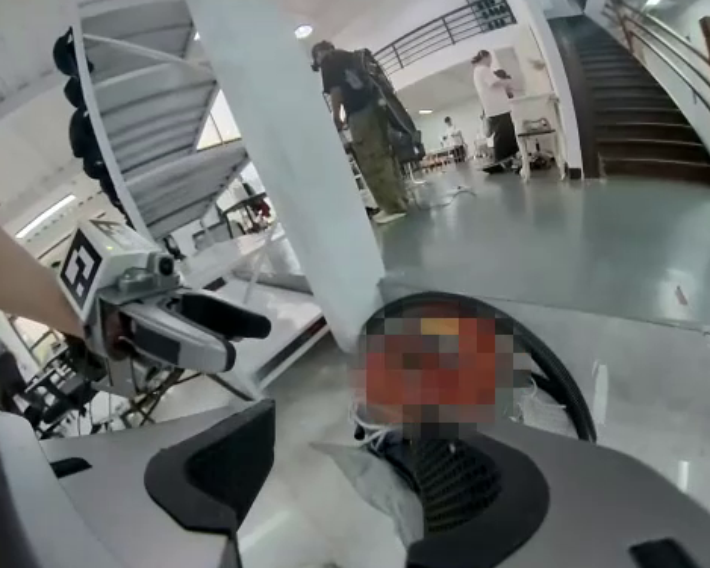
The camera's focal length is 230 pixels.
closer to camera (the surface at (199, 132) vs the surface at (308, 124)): The surface at (308, 124)
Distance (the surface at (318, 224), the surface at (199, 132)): 1241 millimeters
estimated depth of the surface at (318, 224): 716 millimeters
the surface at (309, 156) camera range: 657 millimeters
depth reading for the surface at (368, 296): 923 millimeters
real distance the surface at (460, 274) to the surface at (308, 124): 719 millimeters
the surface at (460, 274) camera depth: 788 millimeters
